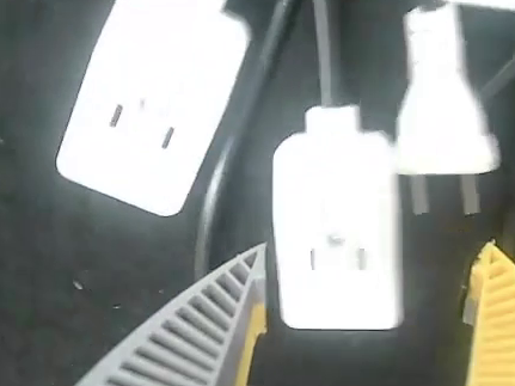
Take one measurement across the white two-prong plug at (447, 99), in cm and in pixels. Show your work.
Real size ~ 3.7 cm
Opposite edges: (447, 5), (447, 173)
Size in pixels = 173 - 5 = 168 px
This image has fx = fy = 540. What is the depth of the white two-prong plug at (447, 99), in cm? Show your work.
Distance = focal length * real size / size in pixels = 540 * 3.7 / 168 = 11.9 cm
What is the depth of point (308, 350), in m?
0.165
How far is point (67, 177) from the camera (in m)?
0.147
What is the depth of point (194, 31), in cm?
12.3
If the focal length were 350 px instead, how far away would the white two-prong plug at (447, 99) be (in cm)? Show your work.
Distance = focal length * real size / size in pixels = 350 * 3.7 / 168 = 7.7 cm
